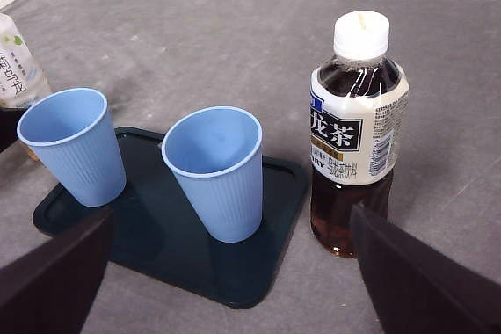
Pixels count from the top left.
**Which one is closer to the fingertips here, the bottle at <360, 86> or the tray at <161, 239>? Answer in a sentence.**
Weighing the bottle at <360, 86> against the tray, the one closer to the hand is the bottle.

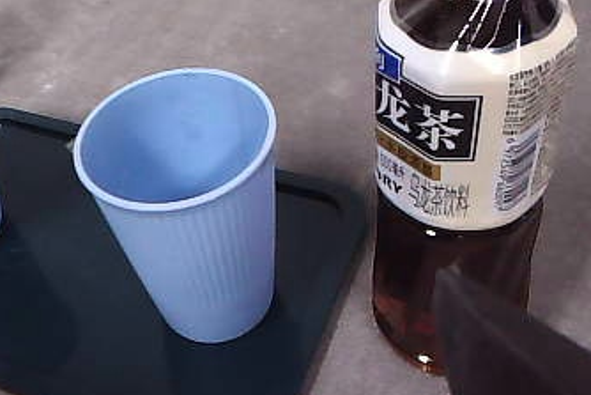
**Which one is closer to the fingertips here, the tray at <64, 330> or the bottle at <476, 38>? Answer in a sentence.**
Weighing the tray against the bottle at <476, 38>, the one closer to the hand is the bottle.

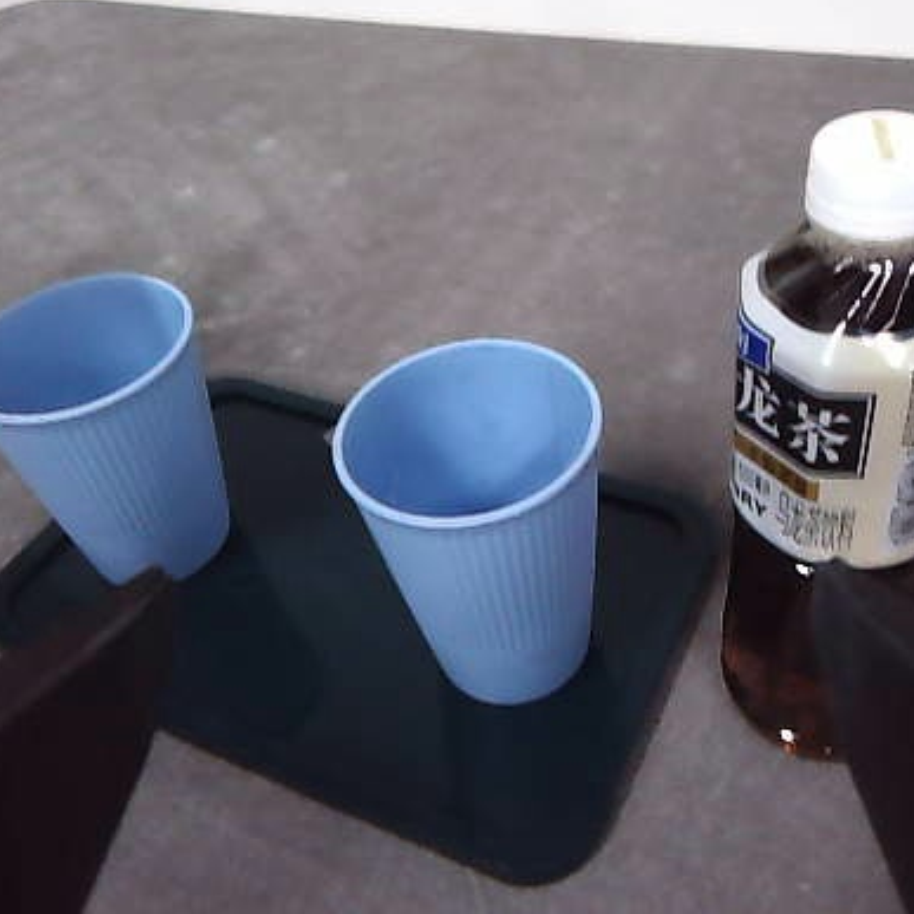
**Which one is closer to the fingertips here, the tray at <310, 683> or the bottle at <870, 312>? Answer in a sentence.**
Weighing the tray against the bottle at <870, 312>, the one closer to the hand is the bottle.

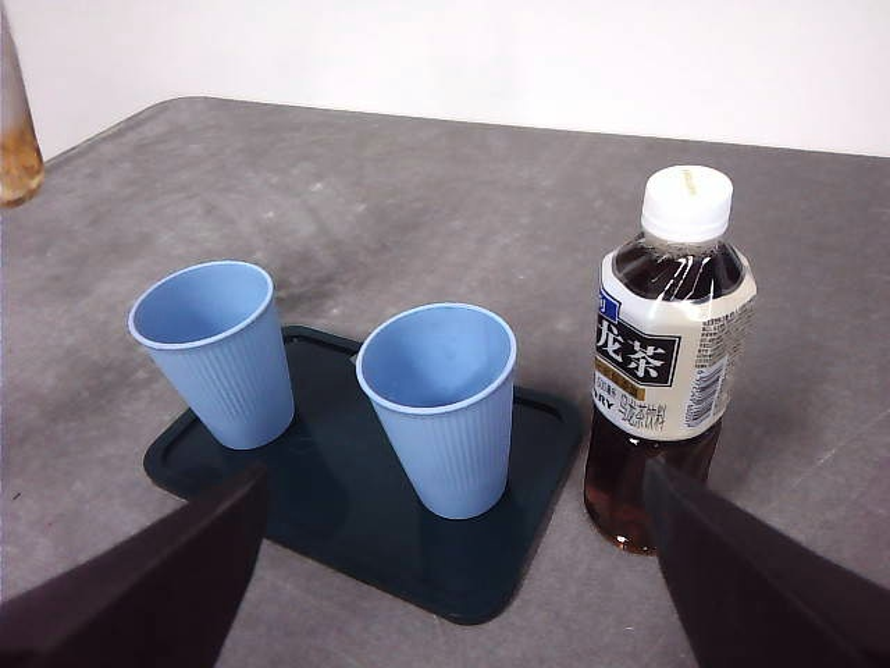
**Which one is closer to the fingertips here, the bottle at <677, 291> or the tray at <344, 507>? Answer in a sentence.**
Weighing the bottle at <677, 291> against the tray, the one closer to the hand is the bottle.

